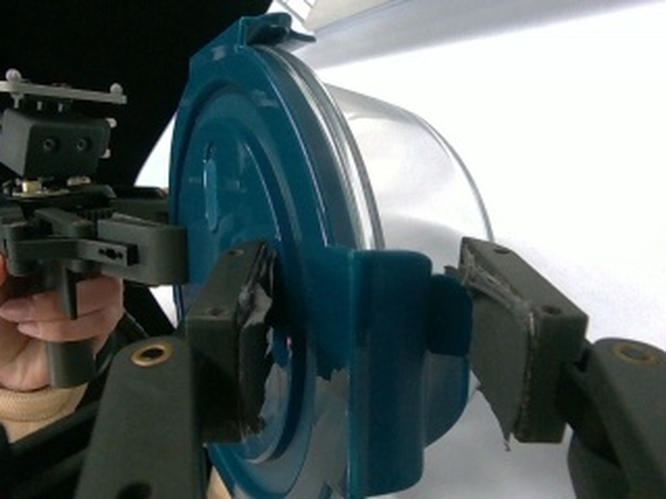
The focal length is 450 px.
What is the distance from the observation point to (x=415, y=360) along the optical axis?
0.287 feet

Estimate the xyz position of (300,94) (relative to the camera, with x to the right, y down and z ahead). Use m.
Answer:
(-0.007, -0.036, 0.105)

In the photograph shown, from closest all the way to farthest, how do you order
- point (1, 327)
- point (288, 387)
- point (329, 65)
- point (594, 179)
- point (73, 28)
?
1. point (288, 387)
2. point (594, 179)
3. point (1, 327)
4. point (329, 65)
5. point (73, 28)

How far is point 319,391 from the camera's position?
97 millimetres

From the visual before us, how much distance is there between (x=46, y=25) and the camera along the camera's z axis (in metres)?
0.96

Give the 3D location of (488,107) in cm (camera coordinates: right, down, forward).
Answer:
(7.4, -6.8, 21.7)

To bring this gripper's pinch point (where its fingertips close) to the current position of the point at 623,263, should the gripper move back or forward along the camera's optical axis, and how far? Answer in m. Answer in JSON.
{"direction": "forward", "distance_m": 0.033}

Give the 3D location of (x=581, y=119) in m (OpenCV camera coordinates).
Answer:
(0.097, -0.051, 0.176)

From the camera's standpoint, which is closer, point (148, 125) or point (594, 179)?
point (594, 179)

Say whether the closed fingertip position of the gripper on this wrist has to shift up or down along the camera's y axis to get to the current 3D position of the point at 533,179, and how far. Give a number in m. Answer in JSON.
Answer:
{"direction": "up", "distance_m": 0.034}

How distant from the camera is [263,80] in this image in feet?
0.37

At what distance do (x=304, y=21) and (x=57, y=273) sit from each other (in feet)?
1.06

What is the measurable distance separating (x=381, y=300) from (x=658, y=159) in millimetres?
124

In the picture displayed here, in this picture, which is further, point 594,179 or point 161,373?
point 594,179

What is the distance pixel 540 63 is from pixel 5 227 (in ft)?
0.79

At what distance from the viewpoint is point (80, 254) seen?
0.18 meters

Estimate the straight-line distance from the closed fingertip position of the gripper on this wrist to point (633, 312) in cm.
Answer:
8.8

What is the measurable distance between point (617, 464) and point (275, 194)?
0.282ft

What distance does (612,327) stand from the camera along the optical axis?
0.458 ft

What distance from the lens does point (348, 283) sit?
8.4 cm

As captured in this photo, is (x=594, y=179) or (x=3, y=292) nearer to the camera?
(x=594, y=179)

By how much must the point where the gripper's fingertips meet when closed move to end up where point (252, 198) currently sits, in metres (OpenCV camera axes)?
(-0.031, -0.022, 0.025)

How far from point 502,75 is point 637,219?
0.10 m

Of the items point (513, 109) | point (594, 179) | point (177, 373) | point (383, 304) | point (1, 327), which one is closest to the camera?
point (177, 373)

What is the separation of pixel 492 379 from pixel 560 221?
10.4 centimetres

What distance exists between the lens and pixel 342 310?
87 millimetres

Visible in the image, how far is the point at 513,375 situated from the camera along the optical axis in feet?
0.25
